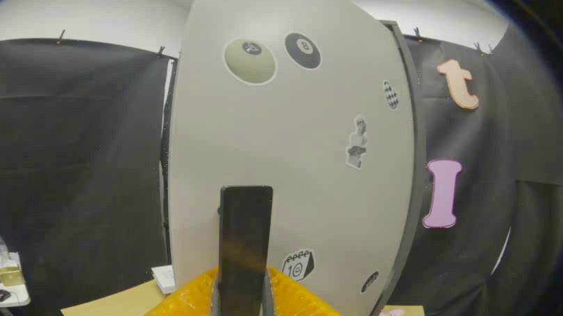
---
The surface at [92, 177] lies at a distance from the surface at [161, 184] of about thirty-nine centimetres.
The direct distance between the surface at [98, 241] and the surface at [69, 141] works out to fifty-seven centimetres.
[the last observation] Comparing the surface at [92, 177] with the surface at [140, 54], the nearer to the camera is the surface at [92, 177].
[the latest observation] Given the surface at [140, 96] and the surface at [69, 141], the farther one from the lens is the surface at [140, 96].
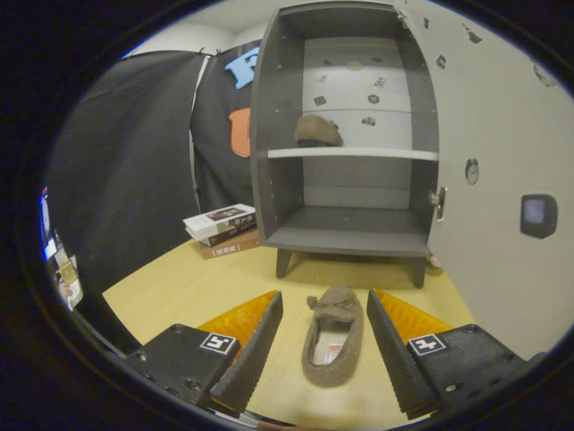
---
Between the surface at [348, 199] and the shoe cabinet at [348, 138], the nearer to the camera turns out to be the shoe cabinet at [348, 138].
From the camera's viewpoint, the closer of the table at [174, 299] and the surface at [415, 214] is the table at [174, 299].
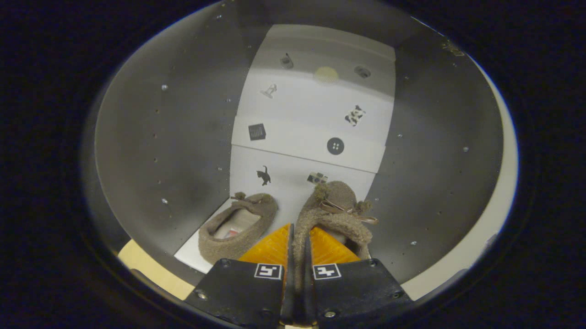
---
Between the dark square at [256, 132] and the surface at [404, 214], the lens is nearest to the surface at [404, 214].
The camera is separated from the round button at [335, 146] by thirty-one centimetres.
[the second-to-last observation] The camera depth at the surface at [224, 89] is seventy-seven centimetres.
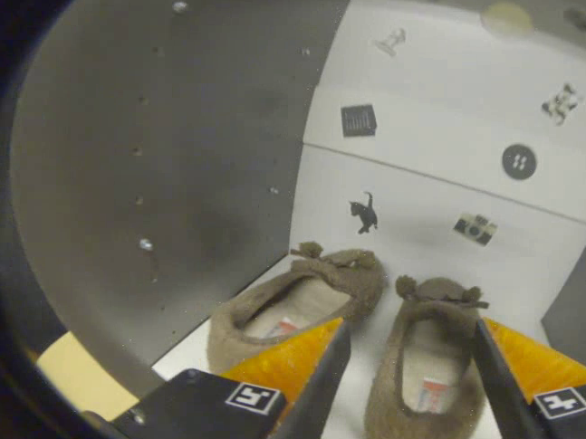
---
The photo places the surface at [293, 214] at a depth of thirty-eight centimetres.
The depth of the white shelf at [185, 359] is twenty-two centimetres.
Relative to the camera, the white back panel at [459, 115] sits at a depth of twenty-four centimetres.
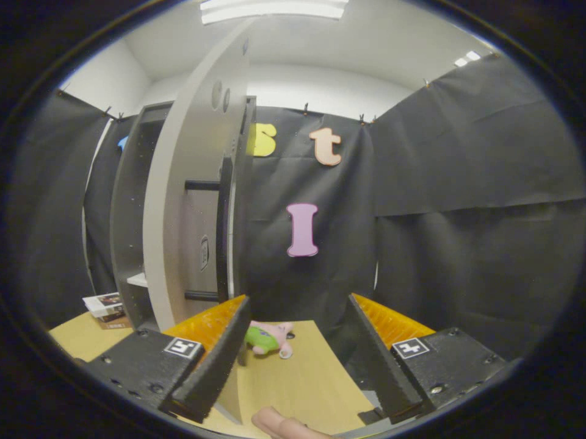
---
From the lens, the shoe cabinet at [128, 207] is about forty-eight centimetres away.
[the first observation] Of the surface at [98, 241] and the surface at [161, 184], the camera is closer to the surface at [98, 241].
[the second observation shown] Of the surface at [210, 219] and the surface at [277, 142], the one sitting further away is the surface at [210, 219].
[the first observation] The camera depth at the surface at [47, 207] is fifty-six centimetres.
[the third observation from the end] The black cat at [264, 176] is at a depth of thirty-four centimetres.
